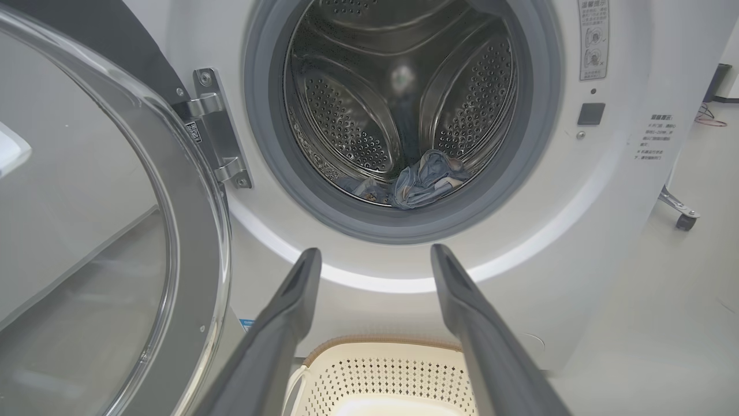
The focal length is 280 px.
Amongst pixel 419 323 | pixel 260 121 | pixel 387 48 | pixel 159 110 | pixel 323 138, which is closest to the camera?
pixel 159 110

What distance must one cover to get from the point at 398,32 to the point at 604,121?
42.8cm

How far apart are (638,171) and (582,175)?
0.165ft

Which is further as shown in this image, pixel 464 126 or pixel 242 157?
pixel 464 126

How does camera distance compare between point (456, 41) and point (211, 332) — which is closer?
point (211, 332)

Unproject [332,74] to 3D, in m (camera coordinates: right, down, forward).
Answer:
(-0.082, -0.329, 0.636)

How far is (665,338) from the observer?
603 millimetres

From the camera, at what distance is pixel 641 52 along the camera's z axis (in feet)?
0.805

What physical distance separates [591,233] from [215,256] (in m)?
0.407

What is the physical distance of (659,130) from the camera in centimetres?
26.4

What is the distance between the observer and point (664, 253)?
2.779ft

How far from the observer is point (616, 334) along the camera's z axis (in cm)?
61.8

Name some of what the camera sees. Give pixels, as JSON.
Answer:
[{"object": "washing machine door", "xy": [86, 230]}]

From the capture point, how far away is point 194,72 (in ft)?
0.982

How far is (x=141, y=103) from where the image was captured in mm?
166

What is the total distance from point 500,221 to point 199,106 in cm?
37.7

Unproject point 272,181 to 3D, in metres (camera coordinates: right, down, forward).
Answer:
(-0.126, -0.049, 0.368)

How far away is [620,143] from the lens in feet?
0.934
